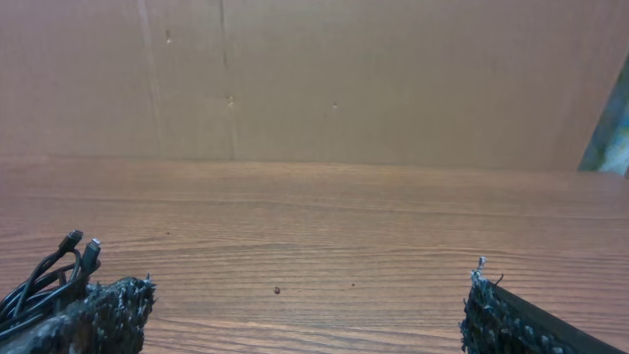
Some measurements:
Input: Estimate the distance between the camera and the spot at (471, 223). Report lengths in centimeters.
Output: 45.4 centimetres
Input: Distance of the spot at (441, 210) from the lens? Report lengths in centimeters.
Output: 48.3 centimetres
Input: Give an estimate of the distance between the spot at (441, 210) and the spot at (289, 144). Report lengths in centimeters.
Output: 29.5 centimetres
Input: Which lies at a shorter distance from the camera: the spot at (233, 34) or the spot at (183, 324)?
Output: the spot at (183, 324)
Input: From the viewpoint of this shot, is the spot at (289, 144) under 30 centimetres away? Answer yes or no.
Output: no
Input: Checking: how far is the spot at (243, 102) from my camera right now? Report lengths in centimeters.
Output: 59.5 centimetres
